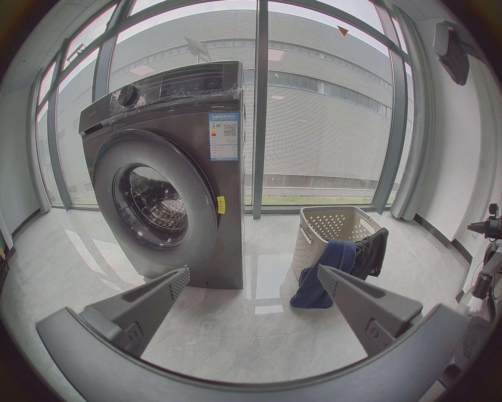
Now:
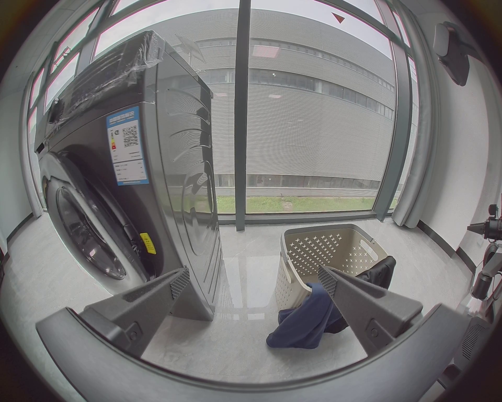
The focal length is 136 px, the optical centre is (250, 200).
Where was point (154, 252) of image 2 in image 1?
[223, 212]
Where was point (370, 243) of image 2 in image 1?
[368, 220]
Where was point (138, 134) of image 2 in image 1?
[236, 130]
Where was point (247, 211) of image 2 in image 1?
[263, 203]
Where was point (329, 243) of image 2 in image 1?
[335, 222]
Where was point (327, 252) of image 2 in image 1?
[334, 231]
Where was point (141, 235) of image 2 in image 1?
[218, 198]
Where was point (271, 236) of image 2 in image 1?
[284, 223]
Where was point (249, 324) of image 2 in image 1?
[273, 291]
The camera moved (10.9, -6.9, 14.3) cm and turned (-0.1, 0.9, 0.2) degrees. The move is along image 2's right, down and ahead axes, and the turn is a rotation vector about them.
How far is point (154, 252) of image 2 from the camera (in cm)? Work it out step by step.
In image 1: (223, 212)
Lens distortion: too large to triangulate
Estimated depth: about 22.6 cm
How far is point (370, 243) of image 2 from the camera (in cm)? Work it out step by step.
In image 1: (368, 220)
Lens distortion: too large to triangulate
Estimated depth: about 41.1 cm
